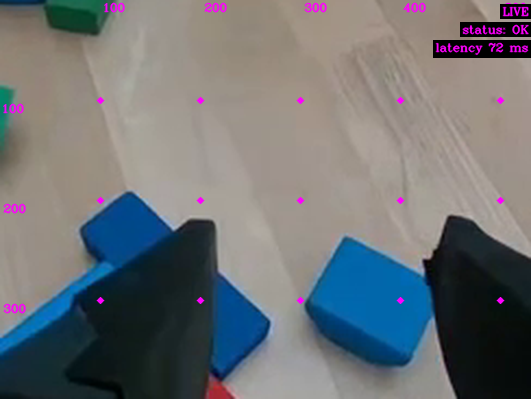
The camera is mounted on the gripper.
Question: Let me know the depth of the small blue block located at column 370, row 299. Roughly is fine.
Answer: Around 0.24 m.

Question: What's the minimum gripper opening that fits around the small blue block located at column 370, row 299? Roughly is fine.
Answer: Around 0.04 m.

